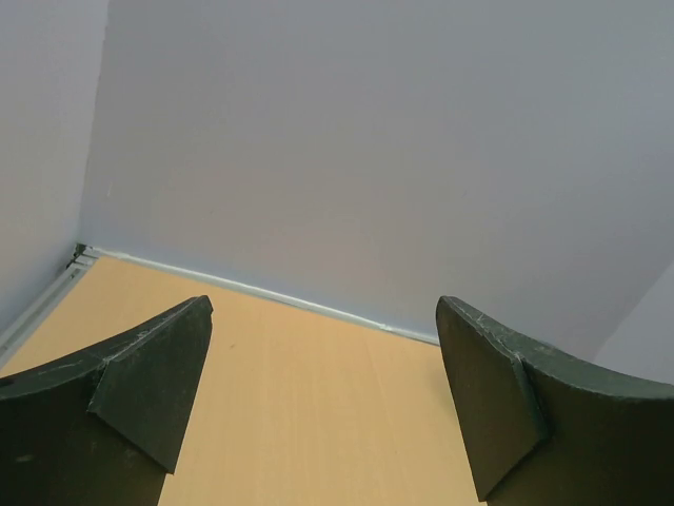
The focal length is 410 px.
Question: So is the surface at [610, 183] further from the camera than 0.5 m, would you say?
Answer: Yes.

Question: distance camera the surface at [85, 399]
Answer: Approx. 8 cm.

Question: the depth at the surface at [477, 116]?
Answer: Approx. 70 cm.

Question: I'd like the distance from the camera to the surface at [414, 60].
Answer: Approx. 65 cm.

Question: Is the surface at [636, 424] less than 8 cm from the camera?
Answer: Yes.

